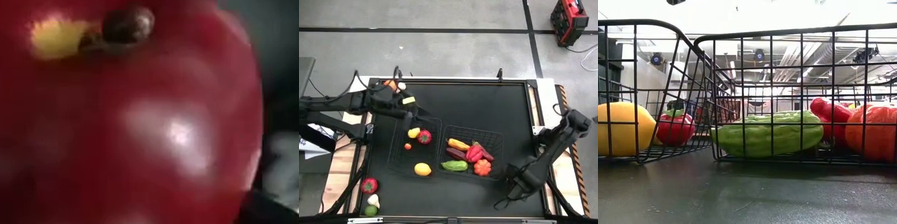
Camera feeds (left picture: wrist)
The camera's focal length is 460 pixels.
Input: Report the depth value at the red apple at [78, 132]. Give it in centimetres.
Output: Close to 6.6cm.
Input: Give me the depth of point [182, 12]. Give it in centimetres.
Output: Depth: 8.1cm.
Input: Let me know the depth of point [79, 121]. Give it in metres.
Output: About 0.066m.
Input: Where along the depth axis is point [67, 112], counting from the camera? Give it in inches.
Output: 2.6in or so.
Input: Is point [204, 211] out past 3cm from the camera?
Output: Yes.
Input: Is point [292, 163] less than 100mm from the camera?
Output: No.
